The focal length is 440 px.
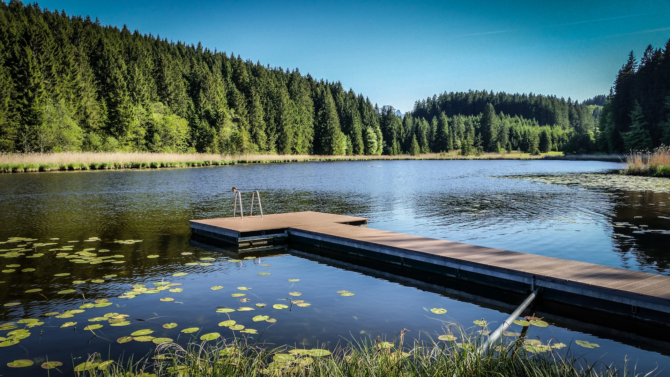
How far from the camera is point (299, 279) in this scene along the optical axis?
7.68 meters

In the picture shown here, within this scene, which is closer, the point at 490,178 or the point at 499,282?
the point at 499,282

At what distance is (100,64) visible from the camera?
215 ft

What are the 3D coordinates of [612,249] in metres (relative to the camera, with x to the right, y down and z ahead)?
(6.10, 1.34, 9.62)

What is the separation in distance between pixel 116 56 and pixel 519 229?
70693mm

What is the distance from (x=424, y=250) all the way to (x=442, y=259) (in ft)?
1.83

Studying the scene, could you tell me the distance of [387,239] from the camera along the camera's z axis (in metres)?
9.27

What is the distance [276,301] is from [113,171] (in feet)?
119

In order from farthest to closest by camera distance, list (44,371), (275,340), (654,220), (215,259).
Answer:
(654,220), (215,259), (275,340), (44,371)

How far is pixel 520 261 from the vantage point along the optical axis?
728cm

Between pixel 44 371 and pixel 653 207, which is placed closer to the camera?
pixel 44 371

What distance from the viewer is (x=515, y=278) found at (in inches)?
264

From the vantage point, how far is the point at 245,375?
3.36 metres

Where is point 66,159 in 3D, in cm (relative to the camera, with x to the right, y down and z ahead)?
(-2298, -249, 3741)

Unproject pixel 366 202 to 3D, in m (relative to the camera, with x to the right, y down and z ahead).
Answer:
(1.36, 0.59, 18.64)

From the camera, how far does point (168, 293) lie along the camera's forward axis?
21.7 ft

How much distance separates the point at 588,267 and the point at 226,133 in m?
65.7

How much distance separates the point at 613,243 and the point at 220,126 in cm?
6380

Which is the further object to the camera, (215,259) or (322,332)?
(215,259)

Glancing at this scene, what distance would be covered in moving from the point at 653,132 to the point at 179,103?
71.1 metres

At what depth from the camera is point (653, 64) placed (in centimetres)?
6372

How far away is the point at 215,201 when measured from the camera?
1823 centimetres

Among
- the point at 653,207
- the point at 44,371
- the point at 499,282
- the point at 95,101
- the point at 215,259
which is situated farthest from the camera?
the point at 95,101
